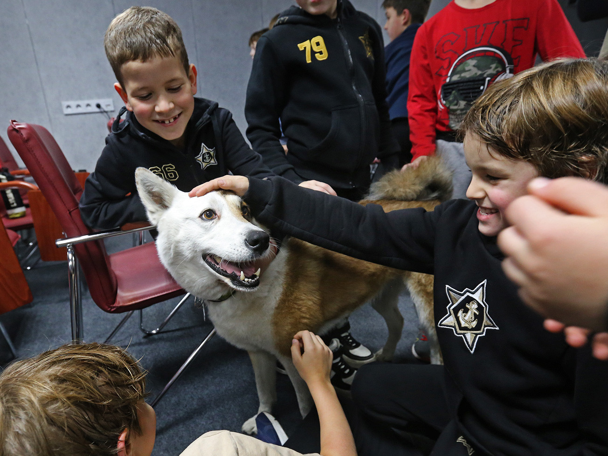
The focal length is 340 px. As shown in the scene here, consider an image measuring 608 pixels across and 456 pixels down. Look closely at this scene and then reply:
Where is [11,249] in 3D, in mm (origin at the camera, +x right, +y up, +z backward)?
(-1683, -125, -2001)

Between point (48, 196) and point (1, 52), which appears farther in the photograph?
point (1, 52)

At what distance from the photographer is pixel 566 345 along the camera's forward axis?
67 cm

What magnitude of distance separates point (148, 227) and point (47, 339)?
1.55m

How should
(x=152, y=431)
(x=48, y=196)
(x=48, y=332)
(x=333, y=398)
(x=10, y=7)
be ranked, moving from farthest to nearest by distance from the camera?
(x=10, y=7)
(x=48, y=332)
(x=48, y=196)
(x=333, y=398)
(x=152, y=431)

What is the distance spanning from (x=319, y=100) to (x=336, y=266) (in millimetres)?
751

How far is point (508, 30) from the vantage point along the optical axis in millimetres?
1409

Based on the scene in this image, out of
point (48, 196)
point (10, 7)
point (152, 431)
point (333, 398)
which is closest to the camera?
point (152, 431)

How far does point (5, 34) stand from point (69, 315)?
362cm

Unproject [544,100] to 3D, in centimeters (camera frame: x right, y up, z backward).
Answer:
(47, 25, -64)

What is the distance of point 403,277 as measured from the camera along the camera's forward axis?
1.45m

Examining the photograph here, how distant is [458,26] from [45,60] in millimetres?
4705

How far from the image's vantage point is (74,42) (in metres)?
4.12

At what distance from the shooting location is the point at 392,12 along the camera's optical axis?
271cm

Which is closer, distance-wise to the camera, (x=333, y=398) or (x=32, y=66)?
(x=333, y=398)

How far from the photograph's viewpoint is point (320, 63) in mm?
1467

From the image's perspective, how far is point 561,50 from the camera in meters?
1.38

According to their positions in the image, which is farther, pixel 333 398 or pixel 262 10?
pixel 262 10

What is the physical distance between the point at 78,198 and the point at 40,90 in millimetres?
3672

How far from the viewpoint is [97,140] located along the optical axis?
446 centimetres

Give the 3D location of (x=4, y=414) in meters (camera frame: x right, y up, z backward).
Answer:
(-0.45, -0.28, -0.53)

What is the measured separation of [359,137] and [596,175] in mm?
996

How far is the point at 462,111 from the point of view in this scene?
1.57 meters
